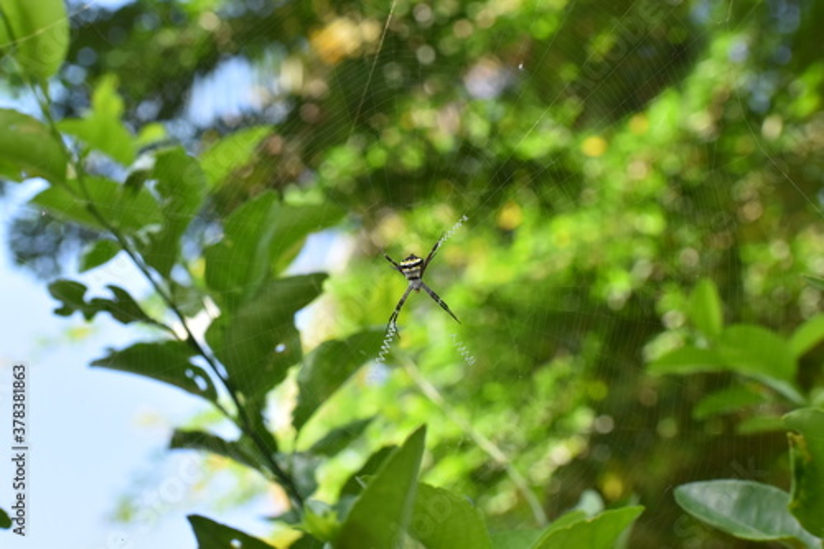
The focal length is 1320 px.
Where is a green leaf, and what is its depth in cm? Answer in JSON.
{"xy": [259, 244], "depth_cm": 57.0}
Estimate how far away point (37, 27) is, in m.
0.553
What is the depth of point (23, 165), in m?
0.549
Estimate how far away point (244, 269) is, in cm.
56.6
